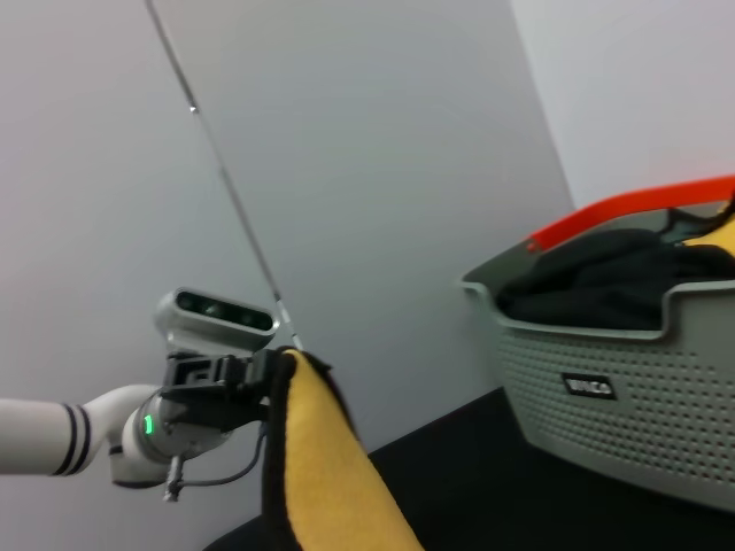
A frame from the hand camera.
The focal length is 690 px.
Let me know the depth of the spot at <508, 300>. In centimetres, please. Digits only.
62.2
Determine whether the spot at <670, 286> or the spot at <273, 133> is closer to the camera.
spot at <670, 286>
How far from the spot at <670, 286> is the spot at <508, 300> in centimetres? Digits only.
16.0
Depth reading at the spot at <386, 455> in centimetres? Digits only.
79.9
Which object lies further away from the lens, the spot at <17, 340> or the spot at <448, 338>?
spot at <448, 338>
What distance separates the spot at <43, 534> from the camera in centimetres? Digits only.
76.4
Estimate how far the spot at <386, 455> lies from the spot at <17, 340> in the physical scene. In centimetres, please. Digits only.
41.4
